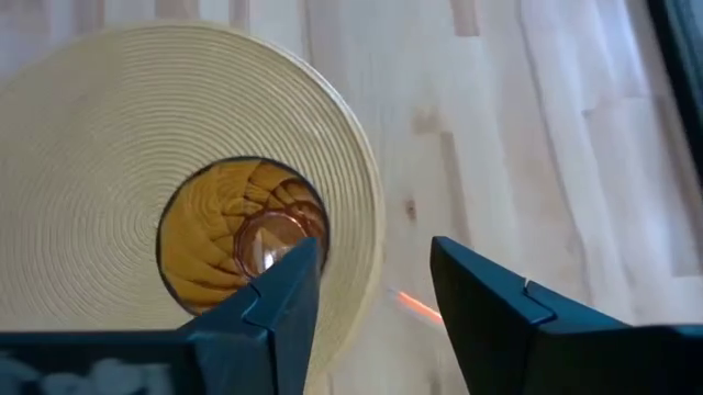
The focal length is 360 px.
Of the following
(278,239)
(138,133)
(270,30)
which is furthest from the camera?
(270,30)

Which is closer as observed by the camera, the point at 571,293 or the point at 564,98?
the point at 571,293

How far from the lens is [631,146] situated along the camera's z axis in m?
0.333

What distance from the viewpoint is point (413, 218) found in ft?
1.005

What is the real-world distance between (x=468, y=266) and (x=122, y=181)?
301 millimetres

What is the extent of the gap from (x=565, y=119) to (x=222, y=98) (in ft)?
1.034

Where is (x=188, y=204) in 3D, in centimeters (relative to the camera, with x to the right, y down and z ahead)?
(-8.6, 0.5, 19.0)

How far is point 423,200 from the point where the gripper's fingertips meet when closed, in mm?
208

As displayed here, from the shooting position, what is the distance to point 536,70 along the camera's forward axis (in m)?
0.342

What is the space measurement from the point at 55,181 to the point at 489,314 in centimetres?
34.7

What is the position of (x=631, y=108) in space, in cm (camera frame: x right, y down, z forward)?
(27.1, -8.4, 34.1)

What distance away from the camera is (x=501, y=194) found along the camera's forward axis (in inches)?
12.43

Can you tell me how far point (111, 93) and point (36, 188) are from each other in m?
0.097

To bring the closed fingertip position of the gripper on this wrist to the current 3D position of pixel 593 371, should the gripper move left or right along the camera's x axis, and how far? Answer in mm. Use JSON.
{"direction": "right", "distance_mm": 24}

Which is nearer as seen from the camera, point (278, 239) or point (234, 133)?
point (278, 239)

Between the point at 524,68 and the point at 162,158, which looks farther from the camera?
the point at 524,68

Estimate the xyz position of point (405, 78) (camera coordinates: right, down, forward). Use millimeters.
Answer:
(52, -108, 331)

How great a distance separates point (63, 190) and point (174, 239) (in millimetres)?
179

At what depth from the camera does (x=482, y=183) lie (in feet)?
1.039

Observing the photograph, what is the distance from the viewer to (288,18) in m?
0.334

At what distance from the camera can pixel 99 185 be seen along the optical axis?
292mm

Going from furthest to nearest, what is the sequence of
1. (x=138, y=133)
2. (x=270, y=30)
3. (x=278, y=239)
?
(x=270, y=30) > (x=138, y=133) > (x=278, y=239)

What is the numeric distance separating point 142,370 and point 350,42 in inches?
13.37

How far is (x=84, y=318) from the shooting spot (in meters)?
0.272

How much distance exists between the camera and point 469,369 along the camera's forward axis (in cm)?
8.7

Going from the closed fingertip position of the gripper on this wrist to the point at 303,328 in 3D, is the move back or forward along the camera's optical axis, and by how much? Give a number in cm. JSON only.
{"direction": "back", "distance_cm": 2.9}

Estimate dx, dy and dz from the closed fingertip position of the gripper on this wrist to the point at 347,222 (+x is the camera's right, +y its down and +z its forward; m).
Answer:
(-0.012, 0.004, 0.190)
